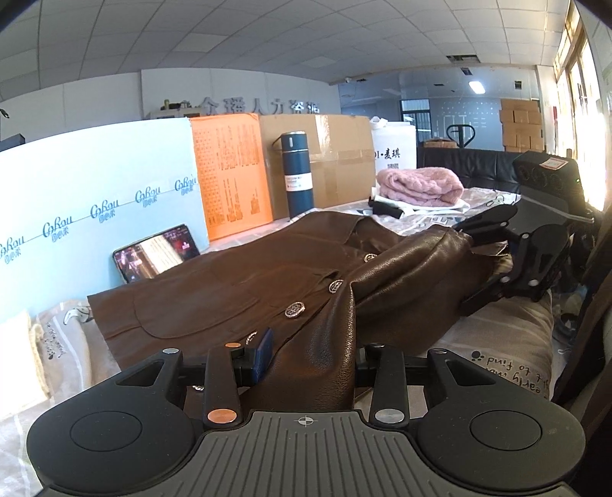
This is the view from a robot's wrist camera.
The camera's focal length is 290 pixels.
1. Find the real distance, not the image one, between the spot at (x=182, y=315) and the spot at (x=118, y=355). I need it in mm. Leave out the unit.
83
2. What's the distance to the spot at (x=517, y=312) from the camera position, in mm? Leave out the unit.
224
3. does the spot at (x=113, y=90) sit closer to the lens than the spot at (x=182, y=315) does
True or false?
false
4. Is the spot at (x=183, y=119) more distant from the camera than 800 mm? True or false?
false
5. Estimate the distance between the camera and the spot at (x=222, y=375). I need it in mm. Leave out the unit.
81
6. Are the camera and the spot at (x=351, y=109) less than 4000 mm apart? True or false?
false
